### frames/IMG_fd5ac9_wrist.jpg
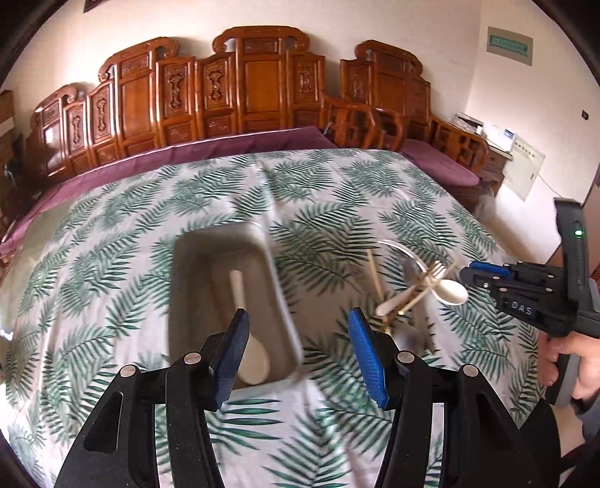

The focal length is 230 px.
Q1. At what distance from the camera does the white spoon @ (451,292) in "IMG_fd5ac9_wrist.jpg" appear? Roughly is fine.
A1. About 29 cm.

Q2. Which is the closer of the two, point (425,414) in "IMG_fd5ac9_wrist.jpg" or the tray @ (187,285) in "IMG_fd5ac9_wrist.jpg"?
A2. Point (425,414) in "IMG_fd5ac9_wrist.jpg".

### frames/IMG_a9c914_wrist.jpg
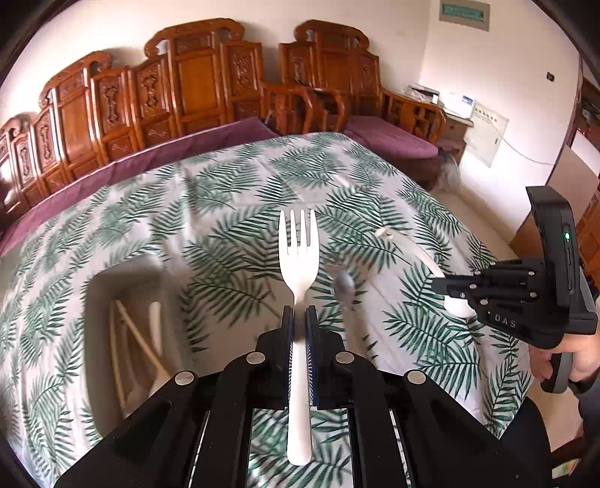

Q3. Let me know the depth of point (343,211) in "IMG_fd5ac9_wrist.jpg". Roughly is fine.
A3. About 42 cm.

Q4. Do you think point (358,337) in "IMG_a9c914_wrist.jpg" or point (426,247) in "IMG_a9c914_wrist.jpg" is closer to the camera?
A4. Point (358,337) in "IMG_a9c914_wrist.jpg".

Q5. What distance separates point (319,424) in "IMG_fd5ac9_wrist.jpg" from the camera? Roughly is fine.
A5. About 18 cm.

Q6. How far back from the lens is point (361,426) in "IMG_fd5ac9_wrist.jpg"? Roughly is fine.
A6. About 18 cm.

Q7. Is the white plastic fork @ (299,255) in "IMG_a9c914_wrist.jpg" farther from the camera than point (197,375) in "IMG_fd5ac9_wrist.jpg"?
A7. Yes.

